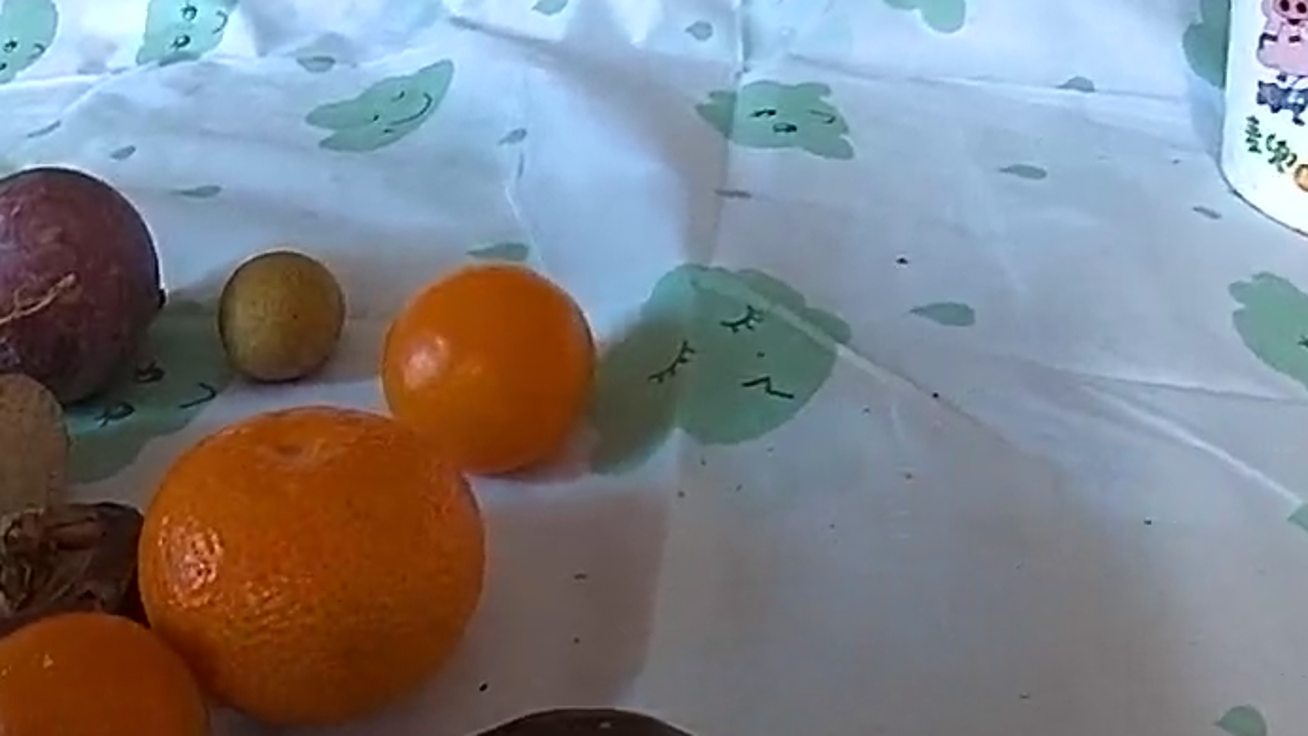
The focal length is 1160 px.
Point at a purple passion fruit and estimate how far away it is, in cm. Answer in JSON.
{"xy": [44, 282], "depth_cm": 19.4}
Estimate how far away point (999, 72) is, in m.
0.351
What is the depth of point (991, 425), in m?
0.200
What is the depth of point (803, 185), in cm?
28.3
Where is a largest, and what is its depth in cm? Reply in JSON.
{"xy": [310, 557], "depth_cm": 13.8}
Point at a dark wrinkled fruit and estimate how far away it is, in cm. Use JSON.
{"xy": [29, 587], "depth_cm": 14.9}
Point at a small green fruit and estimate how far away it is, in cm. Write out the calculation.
Location: (284, 317)
Endpoints: (218, 317), (346, 317)
Apparent size = 346 - 218 = 128 px
Actual size ≈ 2.5 cm
Distance from the camera = focal length * actual size / apparent size = 1160 * 2.5 / 128 = 22.7 cm
